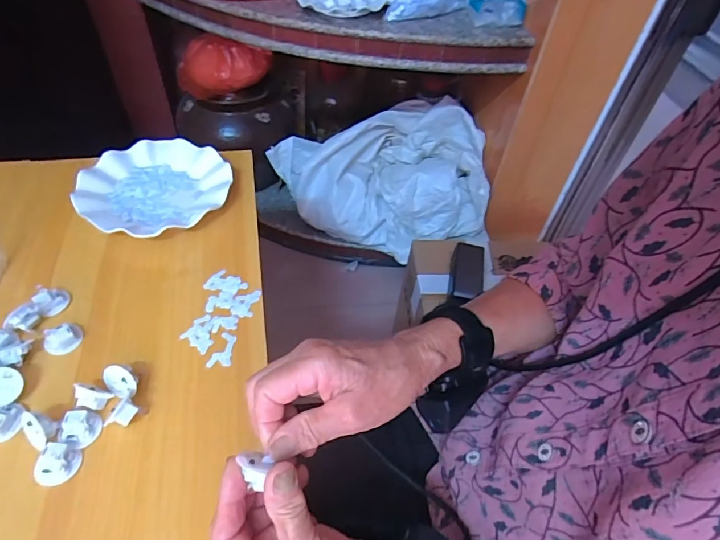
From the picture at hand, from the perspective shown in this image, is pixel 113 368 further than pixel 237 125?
No

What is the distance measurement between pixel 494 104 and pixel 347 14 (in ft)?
1.30

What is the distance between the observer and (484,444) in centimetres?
39.6

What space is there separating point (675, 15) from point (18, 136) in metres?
1.45

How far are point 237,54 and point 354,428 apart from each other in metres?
0.99

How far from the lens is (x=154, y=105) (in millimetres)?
1198

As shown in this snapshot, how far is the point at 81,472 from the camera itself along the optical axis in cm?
36.0

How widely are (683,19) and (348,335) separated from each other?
0.91 metres

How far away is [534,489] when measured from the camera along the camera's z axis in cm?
32.4

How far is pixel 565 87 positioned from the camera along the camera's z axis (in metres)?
0.87

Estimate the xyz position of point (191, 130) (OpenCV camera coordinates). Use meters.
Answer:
(-0.414, -0.342, 1.101)

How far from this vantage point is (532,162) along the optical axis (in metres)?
1.00

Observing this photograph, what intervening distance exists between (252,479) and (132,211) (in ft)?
1.34

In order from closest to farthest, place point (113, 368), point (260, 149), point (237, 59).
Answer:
point (113, 368) → point (237, 59) → point (260, 149)

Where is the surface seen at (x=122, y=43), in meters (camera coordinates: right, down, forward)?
(-0.562, -0.537, 1.064)

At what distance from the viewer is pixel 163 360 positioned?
429 mm

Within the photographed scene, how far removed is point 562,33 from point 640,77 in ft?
0.67

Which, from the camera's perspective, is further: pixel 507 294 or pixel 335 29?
pixel 335 29

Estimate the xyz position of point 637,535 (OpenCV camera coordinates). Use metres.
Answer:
(0.141, 0.135, 0.229)

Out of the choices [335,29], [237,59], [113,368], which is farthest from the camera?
[237,59]

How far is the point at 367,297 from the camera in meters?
1.17

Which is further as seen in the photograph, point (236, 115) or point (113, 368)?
point (236, 115)

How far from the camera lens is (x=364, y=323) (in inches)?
44.58
